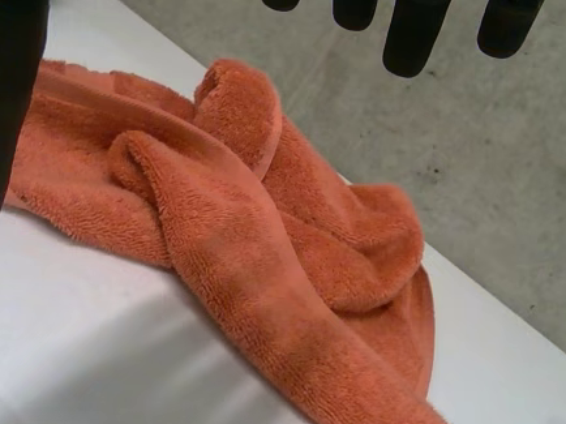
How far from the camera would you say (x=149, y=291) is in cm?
27.6

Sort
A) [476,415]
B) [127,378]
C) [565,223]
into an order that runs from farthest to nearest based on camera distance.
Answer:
[565,223] → [476,415] → [127,378]

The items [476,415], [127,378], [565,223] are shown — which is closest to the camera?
[127,378]

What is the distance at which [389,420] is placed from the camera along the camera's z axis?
0.260 metres

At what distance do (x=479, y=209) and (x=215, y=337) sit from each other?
1.469 ft

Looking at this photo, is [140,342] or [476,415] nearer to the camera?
[140,342]

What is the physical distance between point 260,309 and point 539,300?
0.468m

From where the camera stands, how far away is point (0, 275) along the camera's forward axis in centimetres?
23.3

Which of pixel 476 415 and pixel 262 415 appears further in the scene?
pixel 476 415

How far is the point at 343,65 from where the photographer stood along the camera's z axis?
668mm

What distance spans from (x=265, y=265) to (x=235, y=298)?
0.080 ft

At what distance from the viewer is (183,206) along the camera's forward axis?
0.928ft

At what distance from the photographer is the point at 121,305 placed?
0.848 ft

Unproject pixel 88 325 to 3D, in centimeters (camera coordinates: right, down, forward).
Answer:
(-9.2, 5.3, 23.8)

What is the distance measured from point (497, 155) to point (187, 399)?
0.498m

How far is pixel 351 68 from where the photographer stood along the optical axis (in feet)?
2.179

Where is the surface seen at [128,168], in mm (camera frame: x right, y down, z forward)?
(-92, -26, 301)

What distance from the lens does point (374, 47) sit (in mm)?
647

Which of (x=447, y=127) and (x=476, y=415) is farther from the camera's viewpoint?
(x=447, y=127)

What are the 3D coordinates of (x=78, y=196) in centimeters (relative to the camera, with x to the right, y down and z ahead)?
(-11.4, -0.9, 28.1)

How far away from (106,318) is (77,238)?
0.056 m

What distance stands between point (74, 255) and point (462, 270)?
50.3 cm

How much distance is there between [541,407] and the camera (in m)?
0.437
